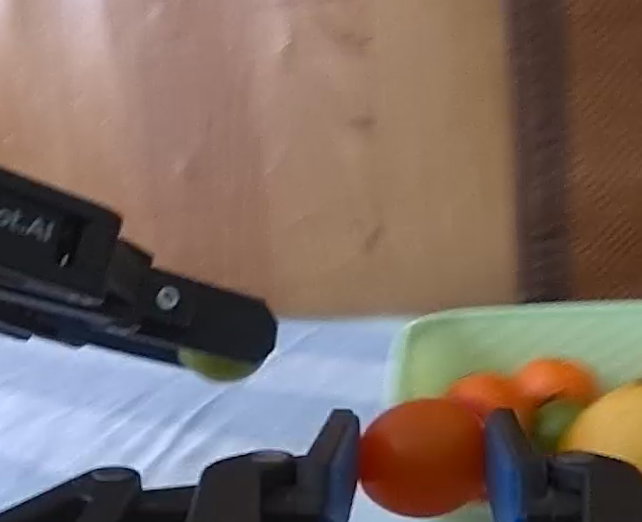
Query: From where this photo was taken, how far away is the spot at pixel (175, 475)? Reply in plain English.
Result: The spot at pixel (175, 475) appears at a camera distance of 31.0 cm.
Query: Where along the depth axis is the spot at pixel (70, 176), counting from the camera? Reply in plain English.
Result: The image puts the spot at pixel (70, 176) at a depth of 57.7 cm.
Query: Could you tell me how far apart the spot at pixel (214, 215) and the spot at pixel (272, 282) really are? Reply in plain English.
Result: A straight line from the spot at pixel (214, 215) to the spot at pixel (272, 282) would be 6.7 cm long.
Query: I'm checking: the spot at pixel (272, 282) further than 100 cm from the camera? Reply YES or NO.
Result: NO
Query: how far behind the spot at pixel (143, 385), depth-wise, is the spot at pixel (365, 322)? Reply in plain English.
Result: Relative to the spot at pixel (143, 385), the spot at pixel (365, 322) is further back by 9.2 cm.
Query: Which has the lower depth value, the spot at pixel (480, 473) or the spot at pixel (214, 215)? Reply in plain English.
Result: In the comparison between the spot at pixel (480, 473) and the spot at pixel (214, 215), the closer to the camera is the spot at pixel (480, 473).
